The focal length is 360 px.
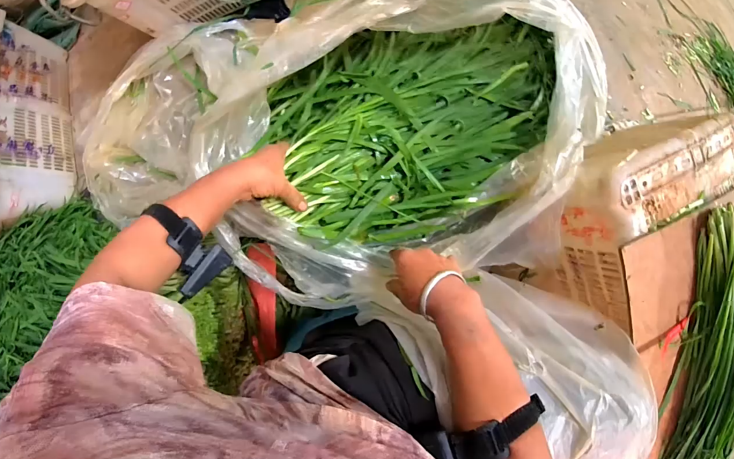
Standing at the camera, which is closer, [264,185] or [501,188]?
[264,185]

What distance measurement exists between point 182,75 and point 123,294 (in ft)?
2.33

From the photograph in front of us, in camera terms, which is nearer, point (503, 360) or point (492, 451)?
point (492, 451)

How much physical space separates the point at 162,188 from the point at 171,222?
0.51 metres

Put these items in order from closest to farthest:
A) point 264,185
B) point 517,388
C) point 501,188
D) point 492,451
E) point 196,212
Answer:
1. point 492,451
2. point 517,388
3. point 196,212
4. point 264,185
5. point 501,188

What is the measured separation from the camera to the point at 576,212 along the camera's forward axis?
430 millimetres

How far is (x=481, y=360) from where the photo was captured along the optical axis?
0.29 meters

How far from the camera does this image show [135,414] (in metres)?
0.12

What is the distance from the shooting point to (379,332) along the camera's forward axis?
0.40m

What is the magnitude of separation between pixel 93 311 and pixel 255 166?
0.27 m

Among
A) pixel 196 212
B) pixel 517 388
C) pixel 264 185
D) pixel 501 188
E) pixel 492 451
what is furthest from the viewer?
pixel 501 188

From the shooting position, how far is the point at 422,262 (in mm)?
387

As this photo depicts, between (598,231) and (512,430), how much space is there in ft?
0.95

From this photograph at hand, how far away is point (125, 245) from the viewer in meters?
0.27

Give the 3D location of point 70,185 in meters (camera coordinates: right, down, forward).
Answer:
(-0.789, -0.148, 0.703)

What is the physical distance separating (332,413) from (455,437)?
0.462ft

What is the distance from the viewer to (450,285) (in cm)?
35.6

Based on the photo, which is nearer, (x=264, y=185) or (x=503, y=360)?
(x=503, y=360)

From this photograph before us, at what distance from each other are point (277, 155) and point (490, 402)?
369 mm

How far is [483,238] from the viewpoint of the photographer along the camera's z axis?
45.5 centimetres

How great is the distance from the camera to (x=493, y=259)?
0.46 meters

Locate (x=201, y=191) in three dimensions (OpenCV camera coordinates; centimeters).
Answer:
(-17.2, -4.3, 34.4)

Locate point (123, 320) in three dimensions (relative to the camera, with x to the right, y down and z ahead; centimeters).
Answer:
(-15.9, 5.5, 18.6)
